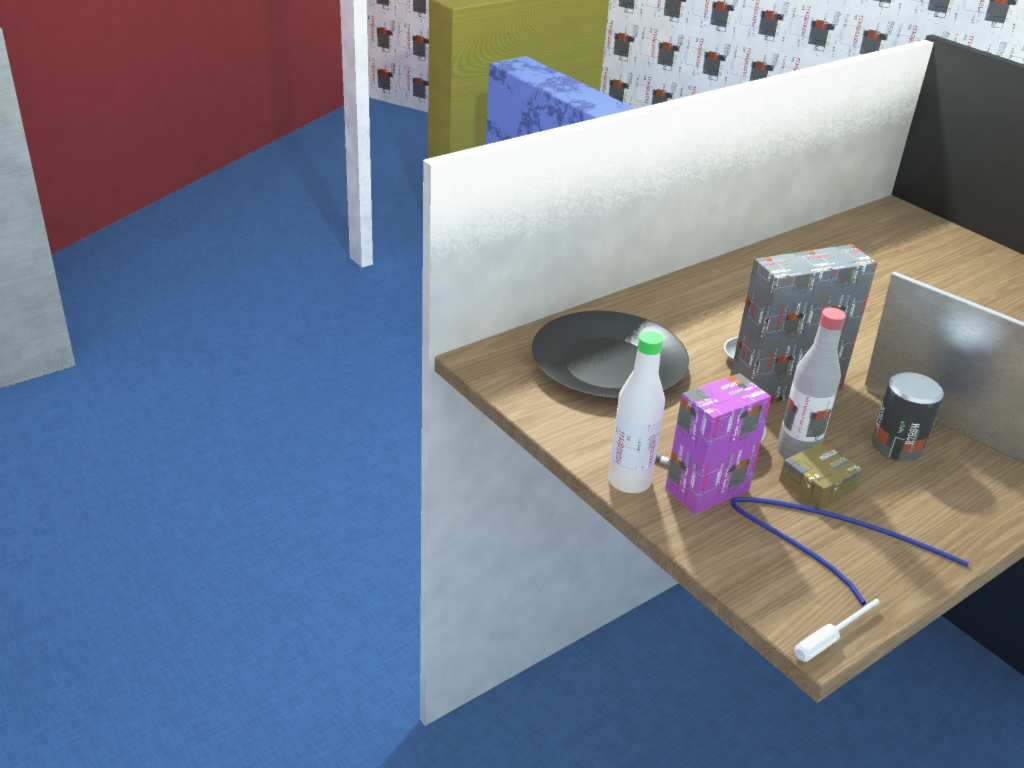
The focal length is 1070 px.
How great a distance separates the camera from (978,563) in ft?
4.494

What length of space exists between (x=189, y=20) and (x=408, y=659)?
271.6cm

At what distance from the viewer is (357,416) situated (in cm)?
306.1

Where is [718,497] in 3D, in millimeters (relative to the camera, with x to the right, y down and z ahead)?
(276, 151, 1428)

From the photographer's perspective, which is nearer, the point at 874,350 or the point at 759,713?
the point at 874,350

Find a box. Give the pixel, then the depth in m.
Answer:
(820,475), 1.439 m

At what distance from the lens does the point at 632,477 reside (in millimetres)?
1431

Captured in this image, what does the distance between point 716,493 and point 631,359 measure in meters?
0.351

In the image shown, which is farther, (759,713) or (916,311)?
(759,713)

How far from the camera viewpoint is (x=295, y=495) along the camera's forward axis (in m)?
2.771

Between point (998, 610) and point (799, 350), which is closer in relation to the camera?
point (799, 350)

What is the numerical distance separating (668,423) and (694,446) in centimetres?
20.6

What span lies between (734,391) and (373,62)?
4048 millimetres

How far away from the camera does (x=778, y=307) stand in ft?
5.002

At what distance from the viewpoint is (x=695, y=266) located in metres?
1.983

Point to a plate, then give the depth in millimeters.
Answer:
(603, 351), 1722 millimeters

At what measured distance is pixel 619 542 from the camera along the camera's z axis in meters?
2.323

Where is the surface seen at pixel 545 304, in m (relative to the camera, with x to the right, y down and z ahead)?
(0.056, -0.133, 1.792)

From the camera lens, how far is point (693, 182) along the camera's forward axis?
6.134 ft
